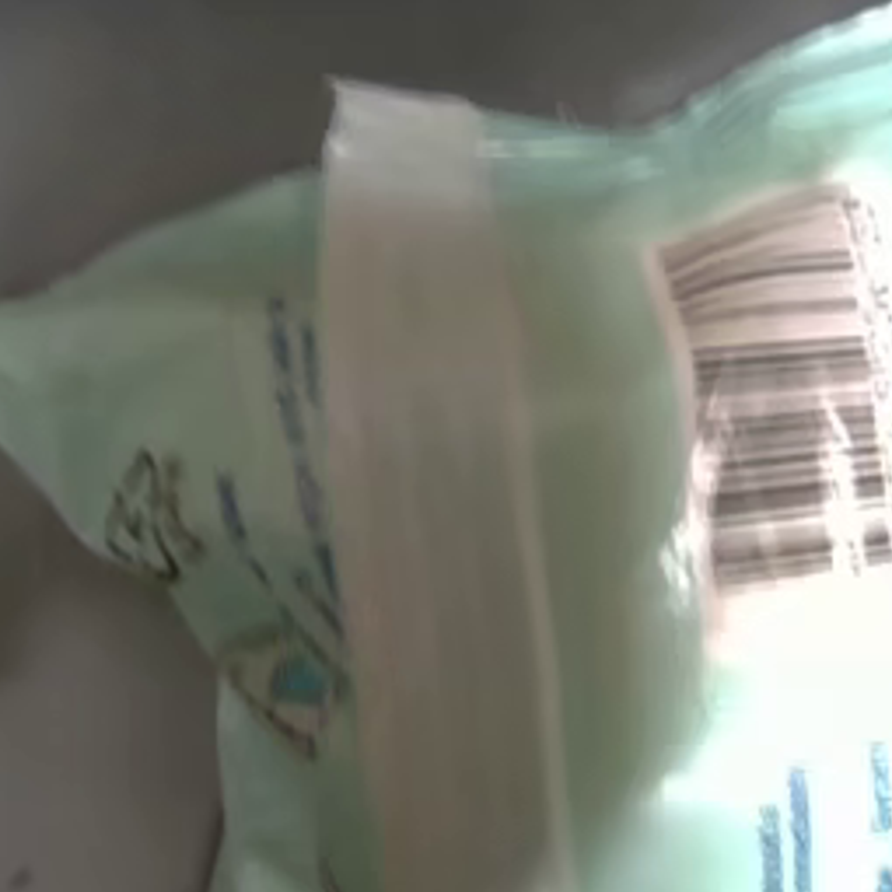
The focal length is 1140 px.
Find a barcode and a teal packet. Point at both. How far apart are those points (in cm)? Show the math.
Barcode: at (771, 288), depth ≈ 6.6 cm
Teal packet: at (515, 407), depth ≈ 6.5 cm
Difference in the image plane ≈ 1.6 cm
Depth difference = 6.6 - 6.5 = 0.1 cm
Straight-line distance = sqrt(difference in the image plane^2 + depth difference^2) = sqrt(1.6^2 + 0.1^2) = 1.6 cm
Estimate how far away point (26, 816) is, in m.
0.113
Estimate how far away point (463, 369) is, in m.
0.066
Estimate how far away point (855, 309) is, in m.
0.066
